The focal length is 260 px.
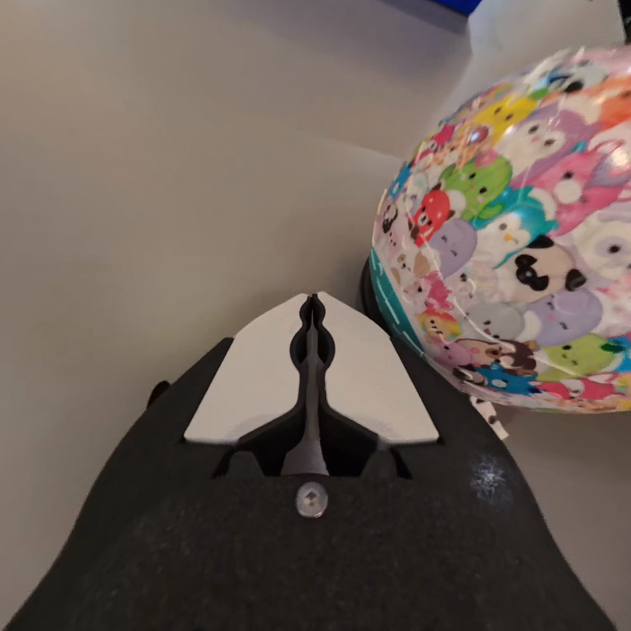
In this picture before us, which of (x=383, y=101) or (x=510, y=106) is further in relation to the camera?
(x=383, y=101)

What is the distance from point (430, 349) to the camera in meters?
0.097

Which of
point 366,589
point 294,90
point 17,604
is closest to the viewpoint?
point 366,589

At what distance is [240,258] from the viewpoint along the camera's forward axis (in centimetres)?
15.3

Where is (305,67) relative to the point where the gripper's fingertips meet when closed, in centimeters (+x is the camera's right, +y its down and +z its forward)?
(-0.6, -17.4, 5.3)

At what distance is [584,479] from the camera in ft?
0.595

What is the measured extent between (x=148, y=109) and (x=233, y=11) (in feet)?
0.354

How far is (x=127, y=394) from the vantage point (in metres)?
0.125

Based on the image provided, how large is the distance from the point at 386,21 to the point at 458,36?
0.079m

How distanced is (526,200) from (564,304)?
2.7 cm

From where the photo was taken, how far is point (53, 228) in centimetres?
13.2

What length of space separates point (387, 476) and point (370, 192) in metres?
0.181

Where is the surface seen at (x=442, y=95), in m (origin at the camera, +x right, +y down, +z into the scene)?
(0.110, -0.191, 0.229)

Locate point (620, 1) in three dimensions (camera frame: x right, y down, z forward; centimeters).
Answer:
(109.5, -112.7, 95.0)

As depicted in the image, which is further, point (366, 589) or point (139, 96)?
point (139, 96)

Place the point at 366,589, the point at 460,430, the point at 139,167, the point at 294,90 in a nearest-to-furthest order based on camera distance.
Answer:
the point at 366,589 < the point at 460,430 < the point at 139,167 < the point at 294,90

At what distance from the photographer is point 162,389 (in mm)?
129

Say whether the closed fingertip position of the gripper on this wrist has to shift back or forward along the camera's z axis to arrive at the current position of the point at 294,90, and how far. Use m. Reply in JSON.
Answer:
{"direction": "forward", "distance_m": 0.046}

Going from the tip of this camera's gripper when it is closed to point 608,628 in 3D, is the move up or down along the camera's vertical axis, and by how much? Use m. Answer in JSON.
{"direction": "down", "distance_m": 0.056}

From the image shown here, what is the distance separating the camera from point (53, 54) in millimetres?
150

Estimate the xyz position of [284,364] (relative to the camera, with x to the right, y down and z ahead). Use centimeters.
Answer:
(-1.0, 1.6, 8.4)

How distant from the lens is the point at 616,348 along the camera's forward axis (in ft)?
0.210

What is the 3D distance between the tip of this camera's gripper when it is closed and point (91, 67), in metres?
0.187

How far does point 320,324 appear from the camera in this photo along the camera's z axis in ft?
0.335

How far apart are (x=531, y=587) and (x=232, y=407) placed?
0.065 meters

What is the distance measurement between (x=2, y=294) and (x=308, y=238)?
15.1cm

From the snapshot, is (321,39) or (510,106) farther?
(321,39)
